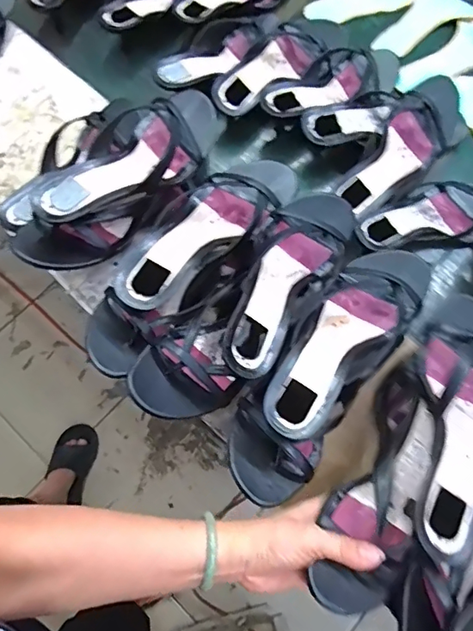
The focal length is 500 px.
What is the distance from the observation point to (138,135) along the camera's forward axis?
0.59 meters

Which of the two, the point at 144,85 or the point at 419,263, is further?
the point at 144,85

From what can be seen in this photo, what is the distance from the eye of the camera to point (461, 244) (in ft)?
2.25

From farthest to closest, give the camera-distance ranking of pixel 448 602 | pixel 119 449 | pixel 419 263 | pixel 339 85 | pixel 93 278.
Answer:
pixel 119 449, pixel 339 85, pixel 93 278, pixel 419 263, pixel 448 602

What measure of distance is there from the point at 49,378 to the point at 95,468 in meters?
0.28

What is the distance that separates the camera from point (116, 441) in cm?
130.1

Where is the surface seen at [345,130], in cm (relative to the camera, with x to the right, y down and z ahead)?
(14.6, -24.9, 66.5)

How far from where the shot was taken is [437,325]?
1.588ft

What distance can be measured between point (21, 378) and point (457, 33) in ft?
4.12

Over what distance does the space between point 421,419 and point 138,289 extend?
11.77 inches

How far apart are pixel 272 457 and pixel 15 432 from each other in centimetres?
105.4

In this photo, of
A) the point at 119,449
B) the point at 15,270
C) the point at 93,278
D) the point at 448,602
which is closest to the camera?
the point at 448,602

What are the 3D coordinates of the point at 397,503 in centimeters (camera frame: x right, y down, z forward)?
(15.0, 17.4, 46.0)

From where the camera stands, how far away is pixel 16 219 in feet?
1.90

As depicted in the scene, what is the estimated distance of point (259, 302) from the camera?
0.48 meters

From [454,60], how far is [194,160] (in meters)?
0.47

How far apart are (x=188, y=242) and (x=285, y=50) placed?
1.374ft

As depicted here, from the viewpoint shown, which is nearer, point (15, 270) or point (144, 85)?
point (144, 85)

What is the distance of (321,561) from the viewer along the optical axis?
406 mm

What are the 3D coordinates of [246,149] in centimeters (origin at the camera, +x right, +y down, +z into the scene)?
(1.4, -24.4, 72.6)

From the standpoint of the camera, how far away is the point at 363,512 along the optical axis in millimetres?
447

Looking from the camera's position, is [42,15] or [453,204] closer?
[453,204]

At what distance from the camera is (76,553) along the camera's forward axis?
35.7cm
